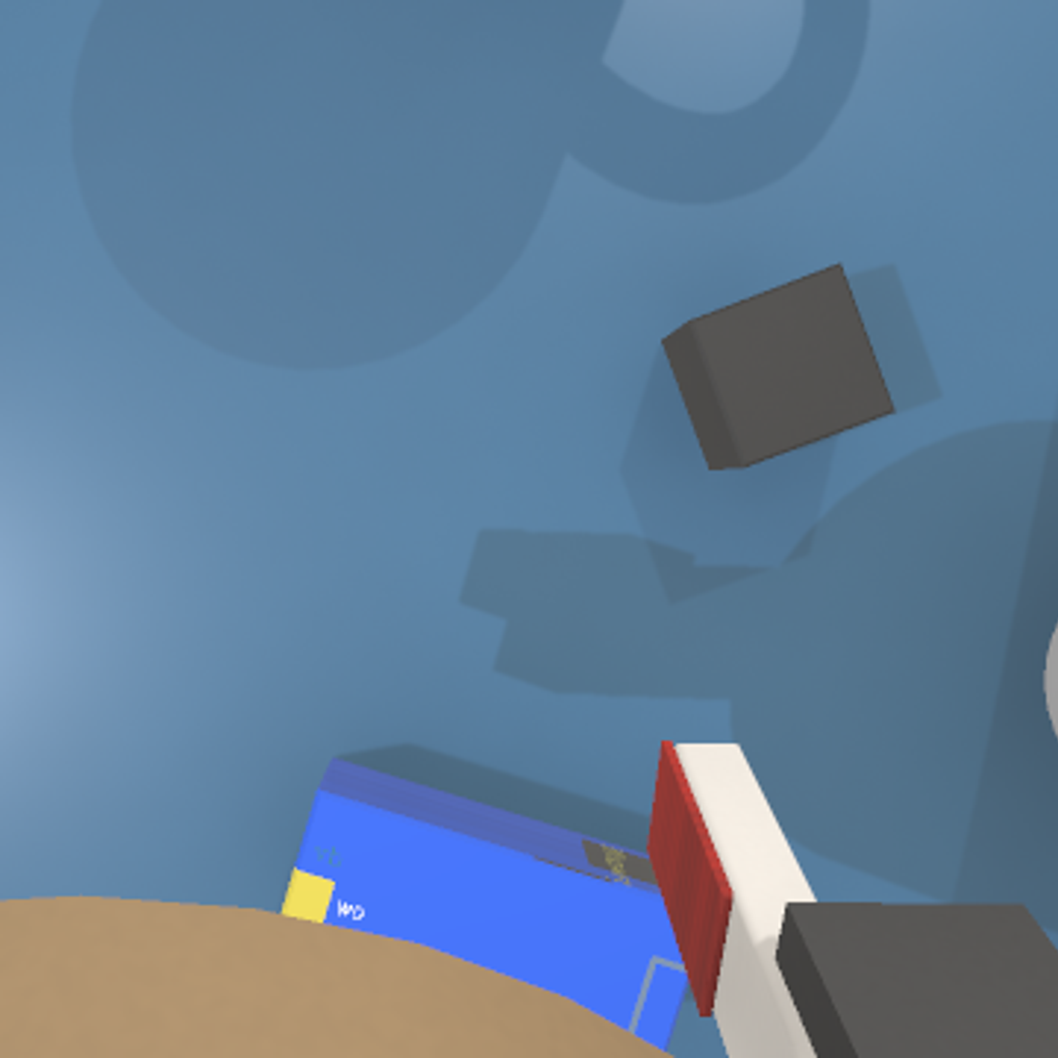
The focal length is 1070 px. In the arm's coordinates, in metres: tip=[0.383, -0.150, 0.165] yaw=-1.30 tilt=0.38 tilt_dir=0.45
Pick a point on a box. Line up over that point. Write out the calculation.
Box: at (492, 894)
Going straight down, the gripper lands at: (361, 645)
Gap right in the image ~ 0.024 m
Gap up in the image ~ -0.037 m
Image right, in the arm's axes = (cos(yaw), sin(yaw)) = (cos(-1.30), sin(-1.30)) = (0.267, -0.964)
Image up, in the arm's axes = (-sin(yaw), cos(yaw)) = (0.964, 0.267)
Move = gap right * image right + gap up * image up = 0.024 * (0.267, -0.964) + (-0.037) * (0.964, 0.267) = (-0.029, -0.033) m
Target = tip + move = (0.383, -0.150) + (-0.029, -0.033) = (0.354, -0.183) m
Distance to move = sqrt((-0.029)**2 + (-0.033)**2) = 0.044 m
Already lined up (within 0.02 m)? 0.044 >= 0.02, so no
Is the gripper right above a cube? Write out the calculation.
Cube: at (777, 371)
Going straight down, the gripper lands at: (361, 645)
Gap right in the image ~ 0.066 m
Gap up in the image ~ 0.047 m
Image right, in the arm's axes = (cos(yaw), sin(yaw)) = (cos(-1.30), sin(-1.30)) = (0.267, -0.964)
Image up, in the arm's axes = (-sin(yaw), cos(yaw)) = (0.964, 0.267)
Move = gap right * image right + gap up * image up = 0.066 * (0.267, -0.964) + 0.047 * (0.964, 0.267) = (0.063, -0.051) m
Target = tip + move = (0.383, -0.150) + (0.063, -0.051) = (0.446, -0.201) m
Distance to move = sqrt(0.063**2 + (-0.051)**2) = 0.081 m
Lined up (within 0.02 m)? 0.081 >= 0.02, so no
